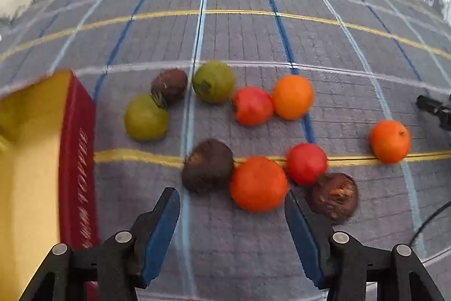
If the gripper were directly over the dark brown wrinkled fruit @ (x=208, y=167) but should be over the red tomato @ (x=305, y=160), which way should it shift to correct the error, right or left?
Options: right | left
=> right
Suppose I mirror this picture across its vertical axis. Would the red tomato @ (x=305, y=160) then appear on the right or left?
Options: right | left
=> left
